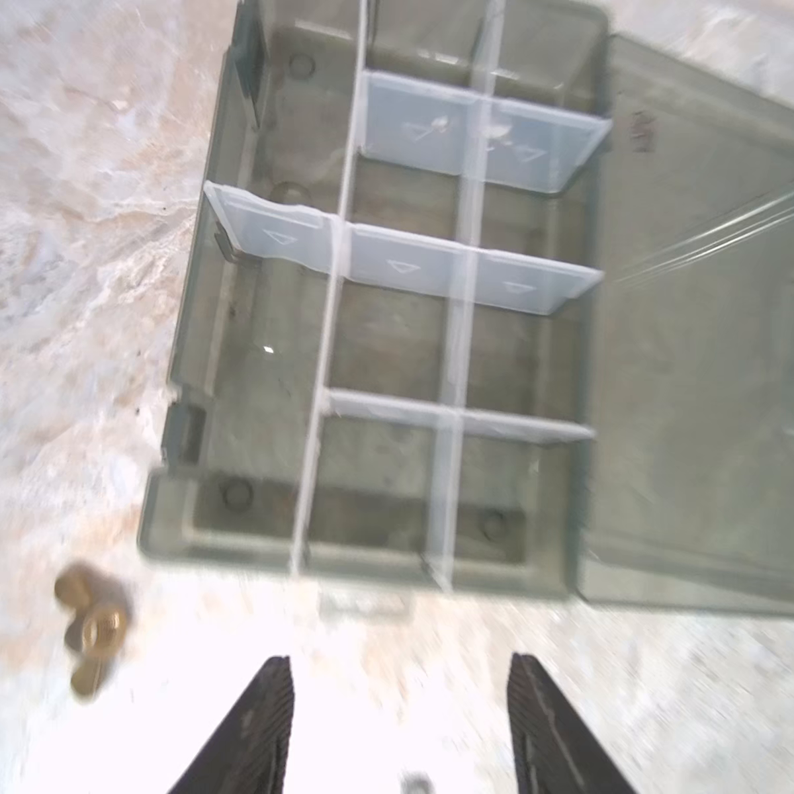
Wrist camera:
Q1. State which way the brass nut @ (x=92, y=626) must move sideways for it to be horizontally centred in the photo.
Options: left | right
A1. right

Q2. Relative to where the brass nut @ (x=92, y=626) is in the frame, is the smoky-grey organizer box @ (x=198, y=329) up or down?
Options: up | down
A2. up

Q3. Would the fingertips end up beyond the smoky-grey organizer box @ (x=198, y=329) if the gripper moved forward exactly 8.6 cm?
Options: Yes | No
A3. No

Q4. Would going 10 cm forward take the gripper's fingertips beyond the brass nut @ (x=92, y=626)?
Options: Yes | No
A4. Yes

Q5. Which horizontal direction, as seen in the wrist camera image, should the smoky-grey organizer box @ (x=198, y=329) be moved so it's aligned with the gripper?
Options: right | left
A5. right

